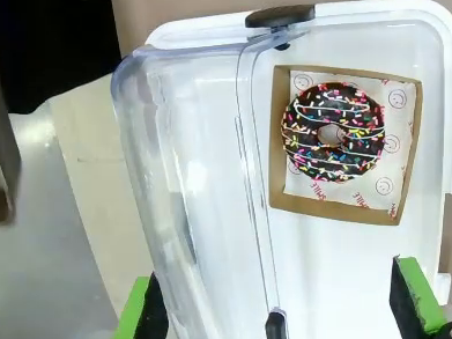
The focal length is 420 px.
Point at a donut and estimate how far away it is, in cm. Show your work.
Location: (340, 104)
Edges: (282, 132), (384, 132)
Span in the image = 384 - 282 = 102 px
Physical span ≈ 9.0 cm
Distance from the camera = focal length · physical span / span in the image = 420 · 9.0 / 102 = 37.1 cm
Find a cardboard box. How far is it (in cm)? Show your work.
Location: (321, 208)
Edges: (271, 136), (415, 152)
Span in the image = √((415 - 271)² + (152 - 136)²) = 145 px
Physical span ≈ 13.5 cm
Distance from the camera = focal length · physical span / span in the image = 420 · 13.5 / 145 = 39.1 cm
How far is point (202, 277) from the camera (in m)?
0.52
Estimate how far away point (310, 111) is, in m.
0.36
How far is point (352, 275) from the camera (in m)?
0.45
